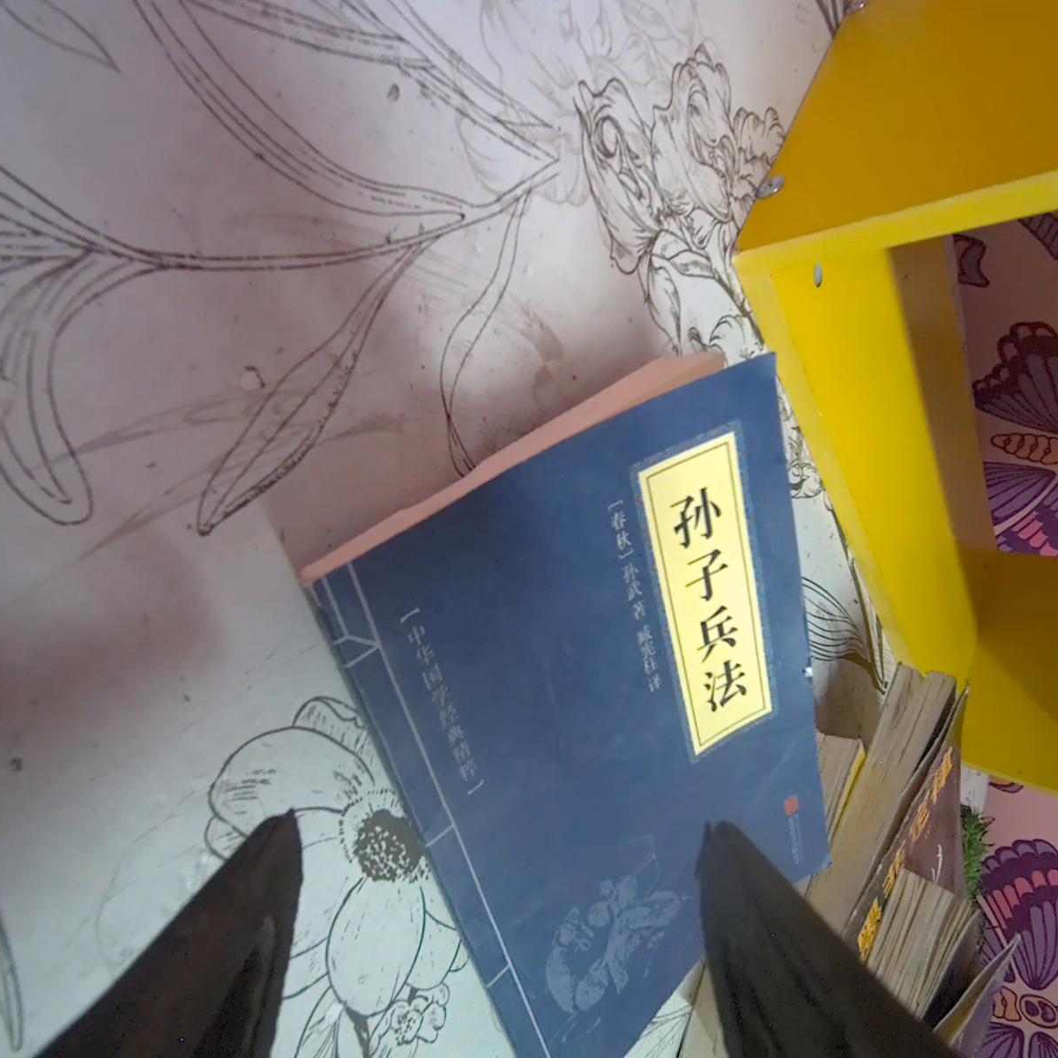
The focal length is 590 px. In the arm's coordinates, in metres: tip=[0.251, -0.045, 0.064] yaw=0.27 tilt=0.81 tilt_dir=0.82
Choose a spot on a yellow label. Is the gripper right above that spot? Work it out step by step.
Yellow label: at (692, 487)
Spot straight below the gripper: (325, 740)
Offset right in the picture ~ 0.088 m
Offset up in the picture ~ 0.053 m
Picture right, in the arm's axes = (cos(yaw), sin(yaw)) = (cos(0.27), sin(0.27)) = (0.964, 0.267)
Picture up, in the arm's axes = (-sin(yaw), cos(yaw)) = (-0.267, 0.964)
Move = offset right * picture right + offset up * picture up = 0.088 * (0.964, 0.267) + 0.053 * (-0.267, 0.964) = (0.071, 0.075) m
Target = tip + move = (0.251, -0.045) + (0.071, 0.075) = (0.322, 0.030) m
Length of the move = sqrt(0.071**2 + 0.075**2) = 0.103 m
Lined up (within 0.02 m)? 0.103 >= 0.02, so no
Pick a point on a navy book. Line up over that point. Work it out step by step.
Navy book: at (569, 637)
Spot straight below the gripper: (325, 740)
Offset right in the picture ~ 0.055 m
Offset up in the picture ~ 0.017 m
Picture right, in the arm's axes = (cos(yaw), sin(yaw)) = (cos(0.27), sin(0.27)) = (0.964, 0.267)
Picture up, in the arm's axes = (-sin(yaw), cos(yaw)) = (-0.267, 0.964)
Move = offset right * picture right + offset up * picture up = 0.055 * (0.964, 0.267) + 0.017 * (-0.267, 0.964) = (0.048, 0.031) m
Target = tip + move = (0.251, -0.045) + (0.048, 0.031) = (0.299, -0.014) m
Length of the move = sqrt(0.048**2 + 0.031**2) = 0.057 m
Lined up before the move (within 0.02 m)? 0.057 >= 0.02, so no
